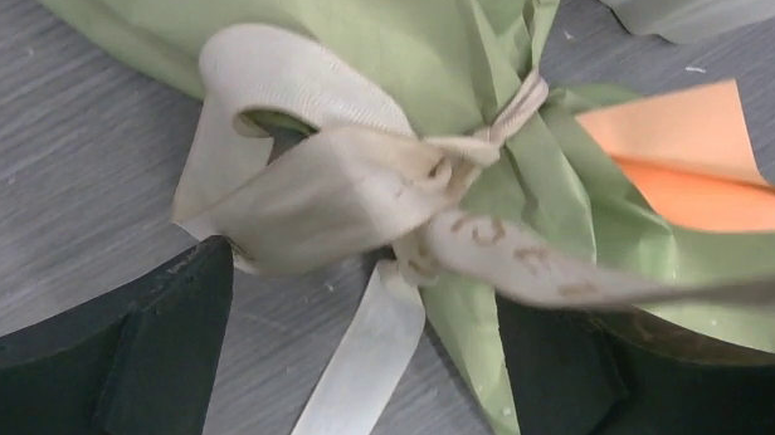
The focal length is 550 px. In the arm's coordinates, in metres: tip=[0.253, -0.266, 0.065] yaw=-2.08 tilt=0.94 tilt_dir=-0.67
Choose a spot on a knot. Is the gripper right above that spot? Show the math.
Knot: pixel (472, 145)
Where the gripper would land: (333, 243)
Gap right in the image ≈ 0.025 m
Gap up in the image ≈ 0.028 m
Image right, in the arm's axes = (cos(yaw), sin(yaw)) = (cos(-2.08), sin(-2.08)) = (-0.487, -0.873)
Image up, in the arm's axes = (-sin(yaw), cos(yaw)) = (0.873, -0.487)
Move = gap right × image right + gap up × image up = 0.025 × (-0.487, -0.873) + 0.028 × (0.873, -0.487) = (0.012, -0.035) m
Goal = tip + move = (0.253, -0.266) + (0.012, -0.035) = (0.265, -0.301) m
Distance to move = √(0.012² + (-0.035)²) = 0.037 m
Lined up (within 0.02 m)? 0.037 ≥ 0.02, so no
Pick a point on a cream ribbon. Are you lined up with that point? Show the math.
Cream ribbon: pixel (340, 191)
Where the gripper would land: (333, 243)
Gap right in the image ≈ -0.010 m
Gap up in the image ≈ 0.015 m
Image right, in the arm's axes = (cos(yaw), sin(yaw)) = (cos(-2.08), sin(-2.08)) = (-0.487, -0.873)
Image up, in the arm's axes = (-sin(yaw), cos(yaw)) = (0.873, -0.487)
Move = gap right × image right + gap up × image up = -0.010 × (-0.487, -0.873) + 0.015 × (0.873, -0.487) = (0.018, 0.001) m
Goal = tip + move = (0.253, -0.266) + (0.018, 0.001) = (0.271, -0.265) m
Distance to move = √(0.018² + 0.001²) = 0.018 m
Lined up (within 0.02 m)? 0.018 < 0.02, so yes
